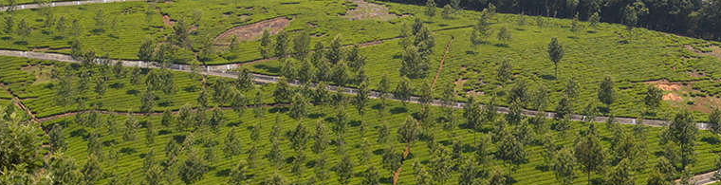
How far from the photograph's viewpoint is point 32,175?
2364 cm

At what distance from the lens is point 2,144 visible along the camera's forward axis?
23.0 m

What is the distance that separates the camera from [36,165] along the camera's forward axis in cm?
2447

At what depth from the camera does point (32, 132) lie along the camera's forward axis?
23836 mm
